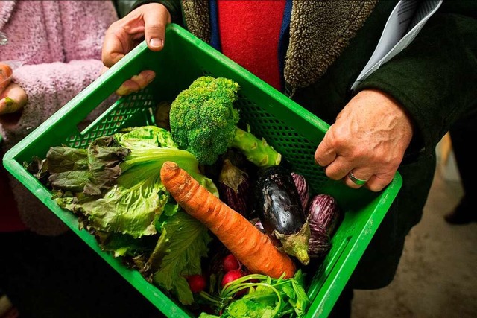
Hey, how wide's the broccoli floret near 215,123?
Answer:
The physical width of the broccoli floret near 215,123 comes out to 11.7 centimetres.
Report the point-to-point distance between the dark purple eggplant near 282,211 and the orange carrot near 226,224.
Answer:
The distance from the dark purple eggplant near 282,211 to the orange carrot near 226,224 is 8.0 centimetres.
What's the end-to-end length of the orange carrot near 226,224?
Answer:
In real life, the orange carrot near 226,224 is about 23.7 centimetres long.
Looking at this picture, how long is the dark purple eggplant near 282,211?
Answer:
A ruler laid along the dark purple eggplant near 282,211 would read about 14.8 centimetres.
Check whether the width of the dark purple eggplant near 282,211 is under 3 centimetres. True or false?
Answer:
False
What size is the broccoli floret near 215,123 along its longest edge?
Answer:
The length of the broccoli floret near 215,123 is about 16.7 centimetres.
